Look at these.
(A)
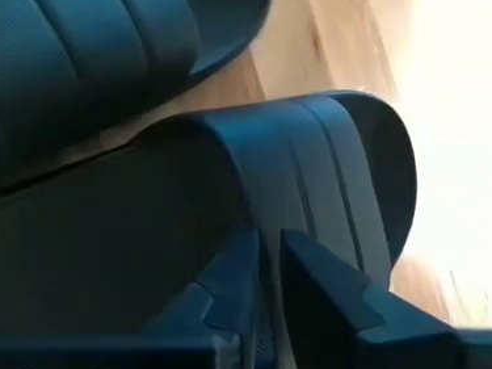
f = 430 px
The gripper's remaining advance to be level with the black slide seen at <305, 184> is 1.6 centimetres.
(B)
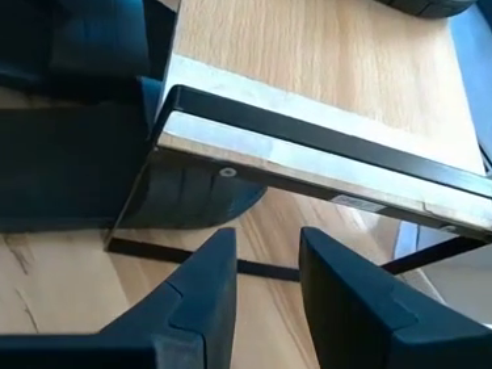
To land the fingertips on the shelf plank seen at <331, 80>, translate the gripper 4.7 centimetres right, 1.8 centimetres up and 16.3 centimetres forward.
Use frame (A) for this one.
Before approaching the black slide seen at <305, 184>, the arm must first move 0.9 centimetres right and 1.0 centimetres up.
